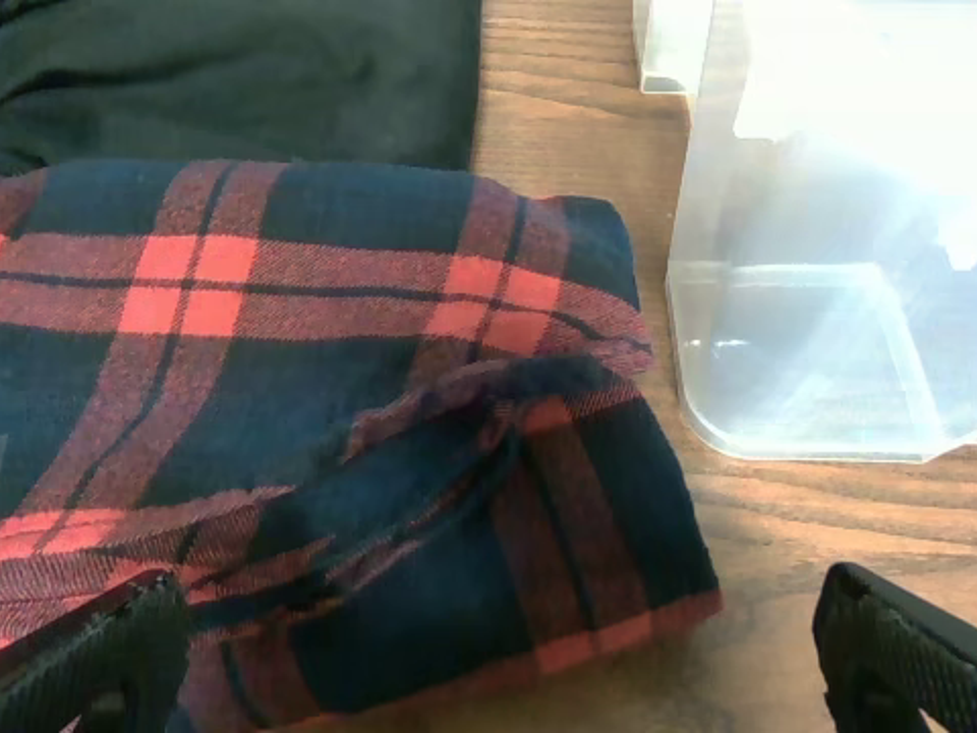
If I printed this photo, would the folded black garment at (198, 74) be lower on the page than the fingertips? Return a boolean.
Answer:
False
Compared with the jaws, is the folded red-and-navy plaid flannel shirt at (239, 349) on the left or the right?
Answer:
Left
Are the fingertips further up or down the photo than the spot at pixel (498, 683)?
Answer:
Up
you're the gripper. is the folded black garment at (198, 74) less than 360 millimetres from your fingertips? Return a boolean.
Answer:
True
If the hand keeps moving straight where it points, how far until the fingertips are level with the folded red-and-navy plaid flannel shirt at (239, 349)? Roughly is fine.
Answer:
8 centimetres
